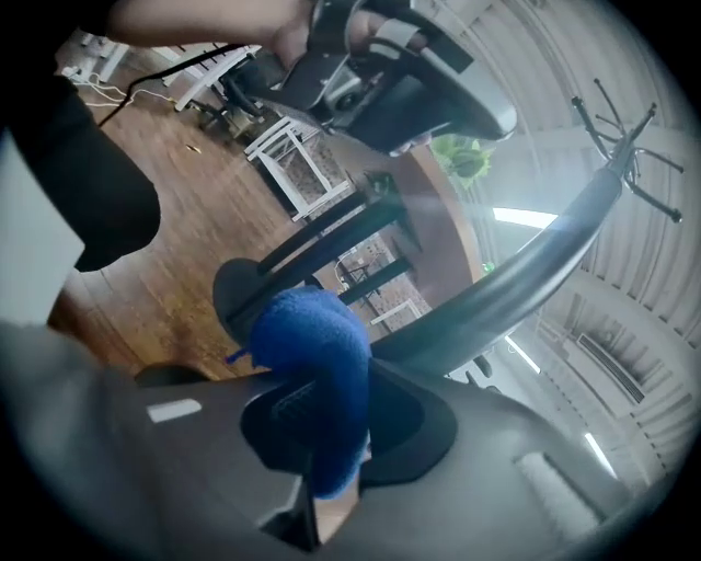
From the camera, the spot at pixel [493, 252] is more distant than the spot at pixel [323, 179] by 0.74 meters.
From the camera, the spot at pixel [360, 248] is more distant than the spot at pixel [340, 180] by 0.52 meters.
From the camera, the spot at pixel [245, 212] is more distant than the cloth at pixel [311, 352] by 0.96 meters.
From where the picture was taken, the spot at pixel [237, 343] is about 0.53 meters away.
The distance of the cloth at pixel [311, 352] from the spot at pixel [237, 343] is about 0.64 meters.
